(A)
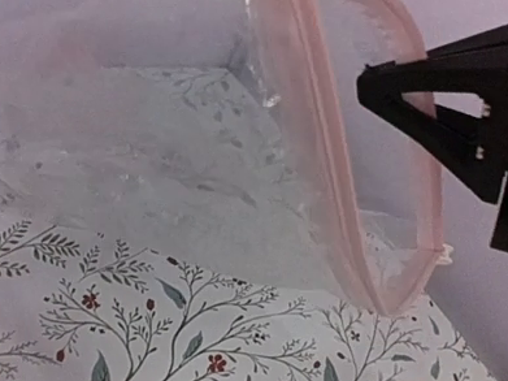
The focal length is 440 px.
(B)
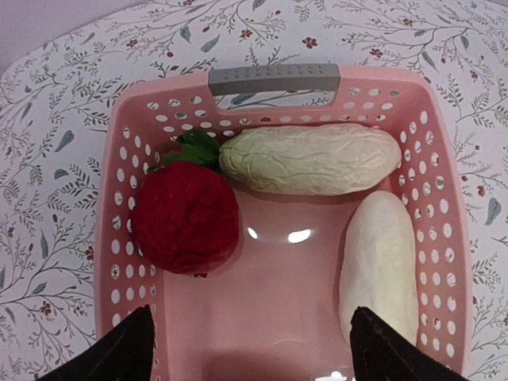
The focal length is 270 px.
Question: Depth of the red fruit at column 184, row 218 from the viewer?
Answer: The estimated depth of the red fruit at column 184, row 218 from the camera is 14.3 cm.

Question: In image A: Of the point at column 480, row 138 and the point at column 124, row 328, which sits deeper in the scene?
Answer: Between the point at column 124, row 328 and the point at column 480, row 138, the one that lies farther from the camera is the point at column 124, row 328.

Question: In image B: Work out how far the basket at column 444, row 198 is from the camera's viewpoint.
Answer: In camera coordinates, the basket at column 444, row 198 has a depth of 13.4 cm.

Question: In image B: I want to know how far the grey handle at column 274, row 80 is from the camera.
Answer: Relative to the camera, the grey handle at column 274, row 80 sits at a depth of 15.1 cm.

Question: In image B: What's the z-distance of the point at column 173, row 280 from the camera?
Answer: Measured from the camera, the point at column 173, row 280 is 20.1 cm away.

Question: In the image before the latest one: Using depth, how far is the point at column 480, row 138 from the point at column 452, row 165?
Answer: The real-world distance between the point at column 480, row 138 and the point at column 452, row 165 is approximately 2.2 cm.

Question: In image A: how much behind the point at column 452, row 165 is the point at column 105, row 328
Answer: The point at column 105, row 328 is farther from the camera than the point at column 452, row 165 by 11.9 cm.

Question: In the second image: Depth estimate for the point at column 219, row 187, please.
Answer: The depth of the point at column 219, row 187 is 15.8 cm.

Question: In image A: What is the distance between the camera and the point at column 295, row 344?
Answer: The picture puts the point at column 295, row 344 at a depth of 36.7 cm.

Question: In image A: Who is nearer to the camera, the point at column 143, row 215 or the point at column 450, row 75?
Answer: Of the two, the point at column 143, row 215 and the point at column 450, row 75, the one nearest the camera is the point at column 450, row 75.

